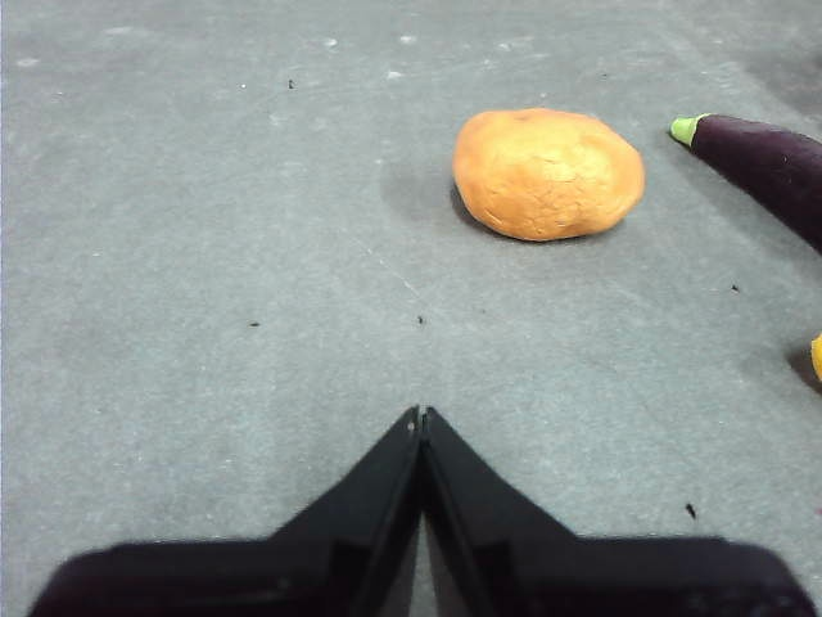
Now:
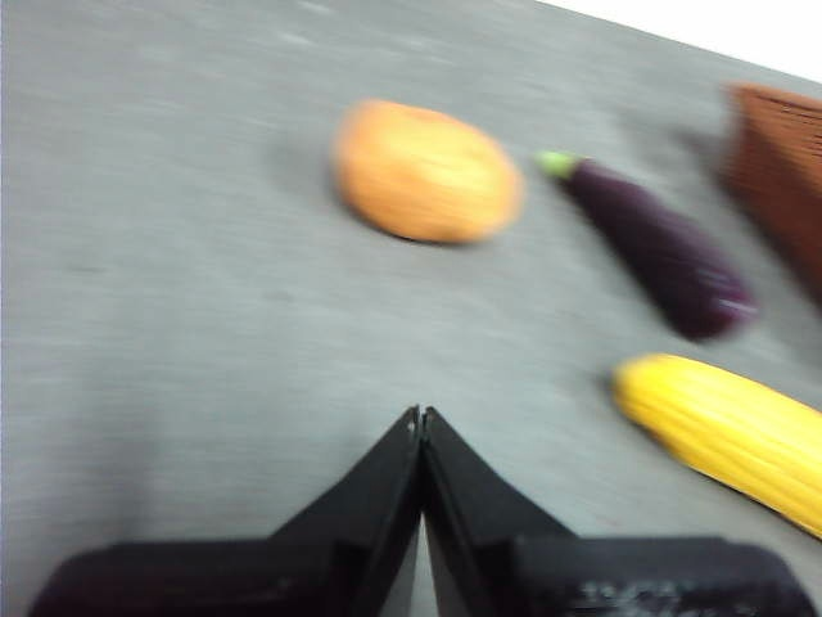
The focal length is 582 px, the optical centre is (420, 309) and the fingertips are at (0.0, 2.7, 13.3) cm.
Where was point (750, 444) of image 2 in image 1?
out of view
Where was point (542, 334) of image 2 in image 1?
[702, 315]
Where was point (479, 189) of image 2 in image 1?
[603, 175]
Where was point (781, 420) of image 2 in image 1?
out of view
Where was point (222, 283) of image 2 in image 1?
[366, 316]
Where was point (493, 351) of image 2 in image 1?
[649, 341]
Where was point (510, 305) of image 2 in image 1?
[660, 289]
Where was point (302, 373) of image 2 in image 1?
[453, 390]
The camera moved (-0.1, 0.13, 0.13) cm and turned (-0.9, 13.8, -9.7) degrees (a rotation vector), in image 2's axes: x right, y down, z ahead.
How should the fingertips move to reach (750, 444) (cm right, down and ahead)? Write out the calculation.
In image 1: out of view, so can't triangulate
Depth ≈ 22.8 cm
Right of the camera ≈ 12.8 cm
Down from the camera ≈ 5.2 cm
From the fingertips = (right, down, depth) − fingertips = (12.8, 5.2, 22.8) − (0.0, 2.7, 13.3) = (12.8, 2.5, 9.5) cm
Between the fingers? no
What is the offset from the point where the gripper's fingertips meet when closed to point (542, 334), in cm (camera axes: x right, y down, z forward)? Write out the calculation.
In image 1: (702, 315)
Lens distortion: small
Corrected for the turn = (702, 315) rotated by (0.9, -13.8, 9.7) degrees = (541, 338)
Disparity in y = 338 − 334 = 4 px, too small to triangulate
Depth ≈ 28.1 cm
Right of the camera = (x − centre x) × depth / focal length = (542 − 420) × 28.1 / 582 = 5.9 cm
Down from the camera = (y − centre y) × depth / focal length = (334 − 309) × 28.1 / 582 = 1.2 cm
From the fingertips = (right, down, depth) − fingertips = (5.9, 1.2, 28.1) − (0.0, 2.7, 13.3) = (5.9, -1.5, 14.8) cm
Between the fingers? no
